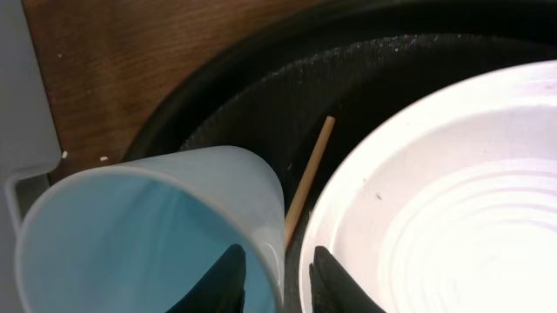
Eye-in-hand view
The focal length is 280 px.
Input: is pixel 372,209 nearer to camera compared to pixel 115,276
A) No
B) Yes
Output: A)
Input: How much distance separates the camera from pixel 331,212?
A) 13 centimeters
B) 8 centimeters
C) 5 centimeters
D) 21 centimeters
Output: A)
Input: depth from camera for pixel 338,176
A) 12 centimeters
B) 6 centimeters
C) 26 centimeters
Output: A)
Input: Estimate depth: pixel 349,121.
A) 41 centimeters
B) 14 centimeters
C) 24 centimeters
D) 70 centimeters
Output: B)
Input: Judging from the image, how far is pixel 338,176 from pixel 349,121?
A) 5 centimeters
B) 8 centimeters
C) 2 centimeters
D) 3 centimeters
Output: D)
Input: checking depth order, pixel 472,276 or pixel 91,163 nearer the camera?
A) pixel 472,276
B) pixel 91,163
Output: A)
